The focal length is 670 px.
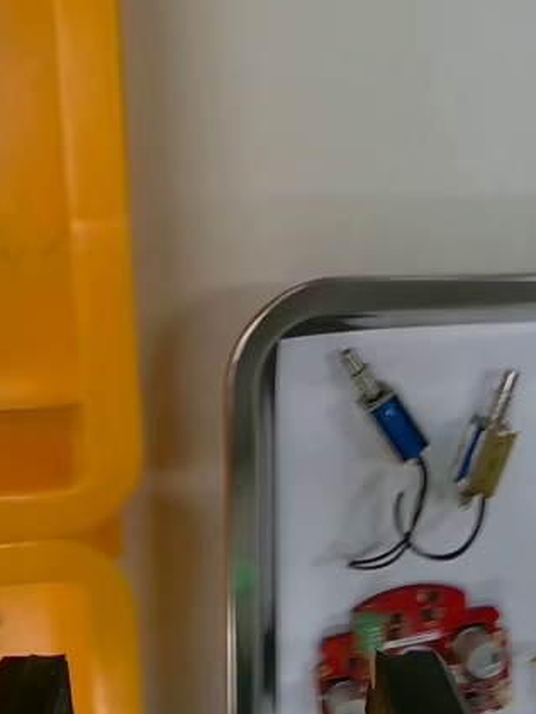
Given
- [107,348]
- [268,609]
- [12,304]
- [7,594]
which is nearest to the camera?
[107,348]

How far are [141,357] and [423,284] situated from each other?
0.108 meters

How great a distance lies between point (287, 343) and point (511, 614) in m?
0.173

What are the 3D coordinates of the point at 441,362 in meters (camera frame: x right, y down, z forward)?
(0.071, 0.002, 0.278)

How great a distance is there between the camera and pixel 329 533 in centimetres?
28.6

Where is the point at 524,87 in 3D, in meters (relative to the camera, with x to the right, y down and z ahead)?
(0.098, -0.103, 0.261)

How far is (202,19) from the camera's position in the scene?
0.232m

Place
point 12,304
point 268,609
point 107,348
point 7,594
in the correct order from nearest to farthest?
point 107,348 → point 12,304 → point 7,594 → point 268,609

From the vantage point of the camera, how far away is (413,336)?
0.273 m

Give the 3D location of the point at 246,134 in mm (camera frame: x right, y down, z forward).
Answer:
(-8, -81, 244)

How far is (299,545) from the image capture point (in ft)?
0.933

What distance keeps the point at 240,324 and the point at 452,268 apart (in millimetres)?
88

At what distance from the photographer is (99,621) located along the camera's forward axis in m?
0.205

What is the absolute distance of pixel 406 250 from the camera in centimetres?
26.6

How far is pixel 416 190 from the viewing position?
26.1cm

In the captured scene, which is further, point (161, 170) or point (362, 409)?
point (362, 409)

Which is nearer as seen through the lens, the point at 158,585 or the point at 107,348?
the point at 107,348

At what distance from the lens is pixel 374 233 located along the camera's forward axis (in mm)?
261

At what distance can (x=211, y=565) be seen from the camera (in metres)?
0.283

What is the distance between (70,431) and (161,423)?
0.041 metres

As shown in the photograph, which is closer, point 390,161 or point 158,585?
point 390,161

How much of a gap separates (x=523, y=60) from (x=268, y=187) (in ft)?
0.356

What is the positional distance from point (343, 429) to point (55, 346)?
0.392ft
